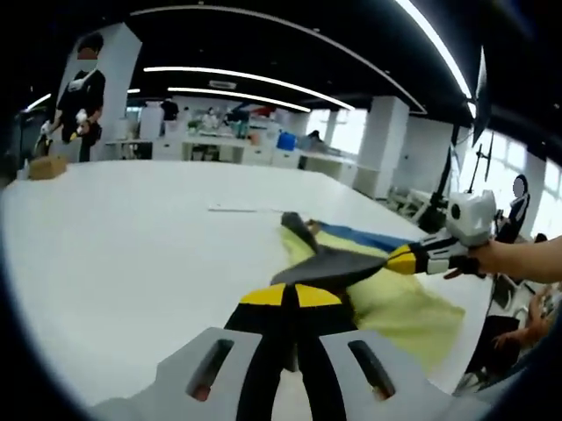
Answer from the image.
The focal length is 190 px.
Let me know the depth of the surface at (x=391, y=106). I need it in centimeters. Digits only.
321

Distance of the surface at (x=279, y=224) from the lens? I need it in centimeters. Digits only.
45

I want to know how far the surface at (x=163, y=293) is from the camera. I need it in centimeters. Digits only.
19

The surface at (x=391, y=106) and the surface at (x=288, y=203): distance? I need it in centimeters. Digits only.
409

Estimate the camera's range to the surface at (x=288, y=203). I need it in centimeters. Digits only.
59

